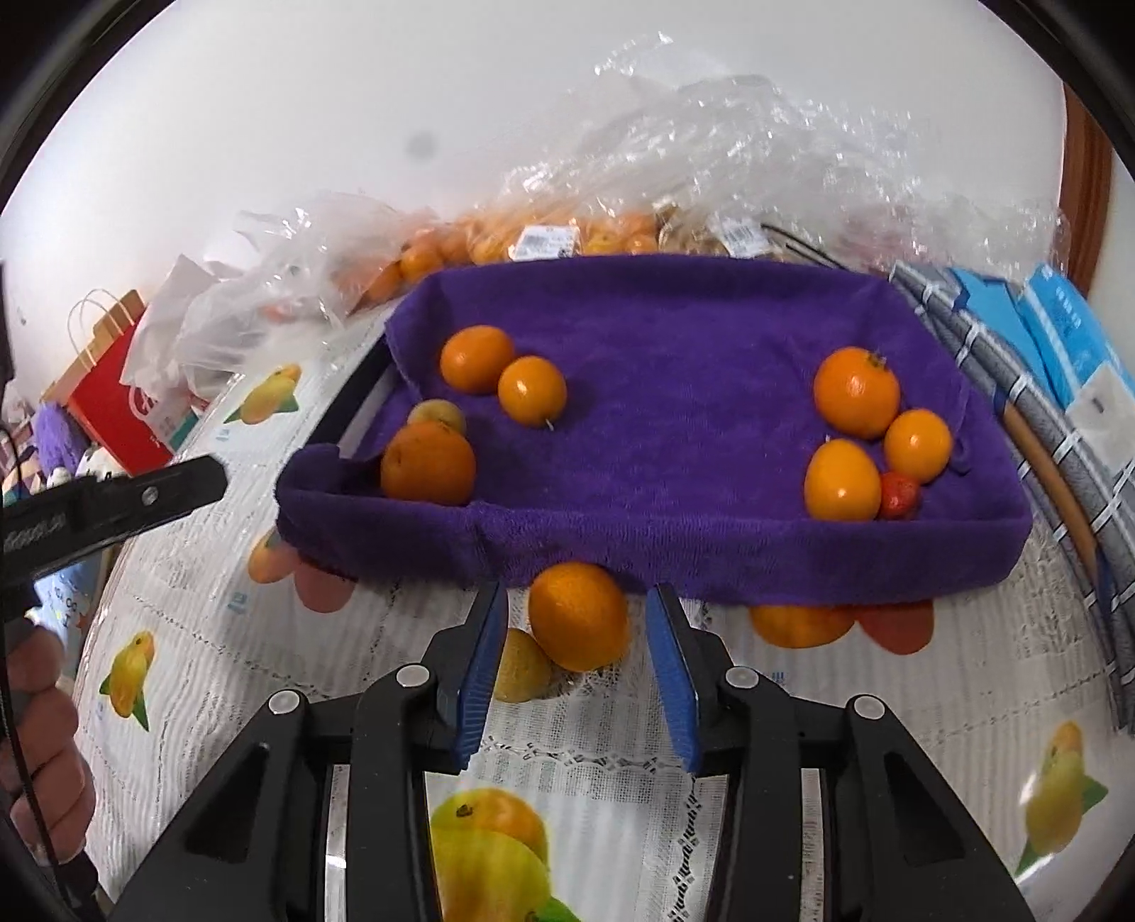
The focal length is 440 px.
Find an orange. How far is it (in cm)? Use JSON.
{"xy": [579, 617], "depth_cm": 12.5}
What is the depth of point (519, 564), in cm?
14.3
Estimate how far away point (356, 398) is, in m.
0.214
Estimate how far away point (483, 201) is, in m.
0.361
